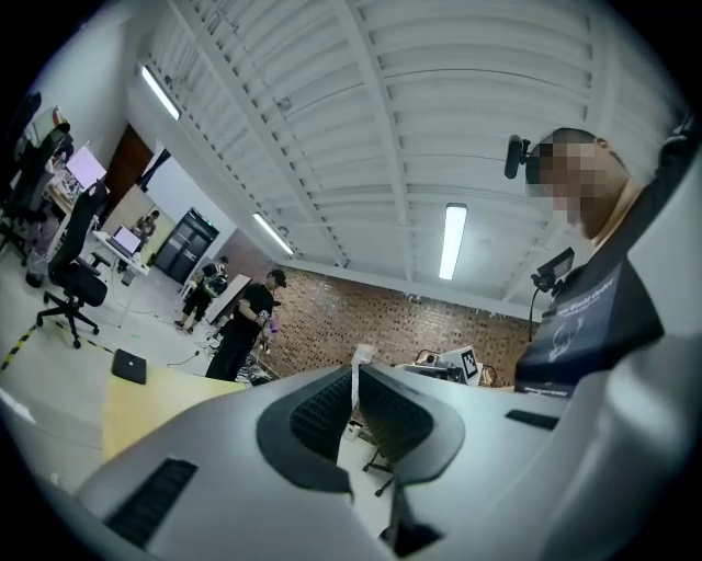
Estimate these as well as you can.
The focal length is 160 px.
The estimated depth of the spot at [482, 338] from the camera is 212 cm.
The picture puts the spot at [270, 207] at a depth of 300 cm.
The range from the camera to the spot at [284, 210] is 295 cm.
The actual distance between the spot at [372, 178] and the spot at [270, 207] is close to 233 cm.
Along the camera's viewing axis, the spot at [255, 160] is 202 cm out.
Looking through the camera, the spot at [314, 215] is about 258 cm away.
